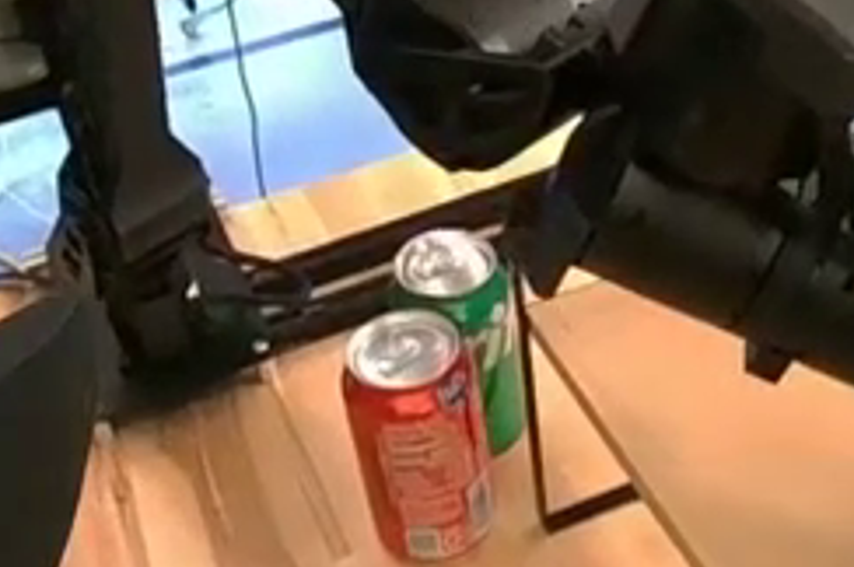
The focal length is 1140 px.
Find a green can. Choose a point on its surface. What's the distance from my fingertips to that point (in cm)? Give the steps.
Where the fingertips would meet: at (542, 339), depth ~ 10.9 cm
Green can: at (453, 274), depth ~ 57.8 cm
Forward = object depth - fingertip depth = 57.8 - 10.9 = 46.9 cm
Right of the fingertips ~ 0.0 cm
Down from the fingertips ~ 4.7 cm
Straight-line distance = sqrt(forward**2 + right**2 + down**2) = sqrt(46.9**2 + 0.0**2 + 4.7**2) = 47.1 cm
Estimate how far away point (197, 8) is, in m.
3.287
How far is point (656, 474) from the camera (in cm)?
42.3
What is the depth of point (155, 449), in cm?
67.7
